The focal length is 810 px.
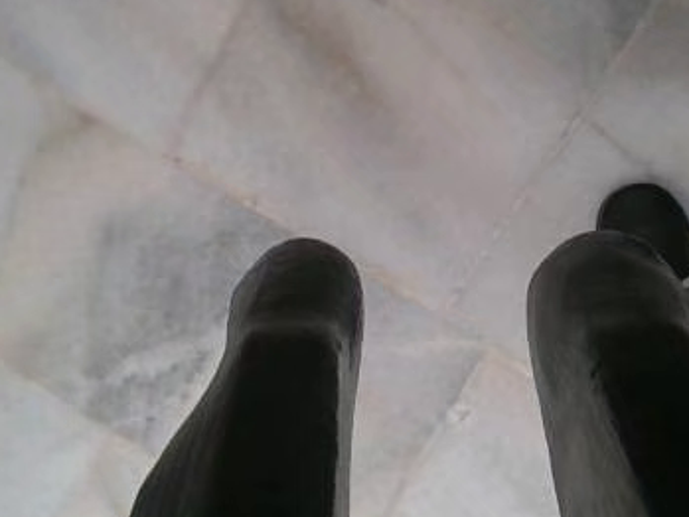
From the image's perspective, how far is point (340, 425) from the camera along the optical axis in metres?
0.070

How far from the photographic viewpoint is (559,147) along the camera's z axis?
1.734 feet

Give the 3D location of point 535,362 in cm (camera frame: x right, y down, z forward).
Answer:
(2.4, 1.3, 9.9)

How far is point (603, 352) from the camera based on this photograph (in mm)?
71

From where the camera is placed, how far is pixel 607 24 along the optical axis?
511 millimetres

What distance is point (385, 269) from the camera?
57.1 cm

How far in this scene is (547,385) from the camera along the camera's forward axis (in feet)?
0.296

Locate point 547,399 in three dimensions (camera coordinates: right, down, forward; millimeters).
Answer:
(23, 16, 91)

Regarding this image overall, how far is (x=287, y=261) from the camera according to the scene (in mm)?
93

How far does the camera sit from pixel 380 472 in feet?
1.943

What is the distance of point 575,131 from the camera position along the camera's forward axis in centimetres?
52.5
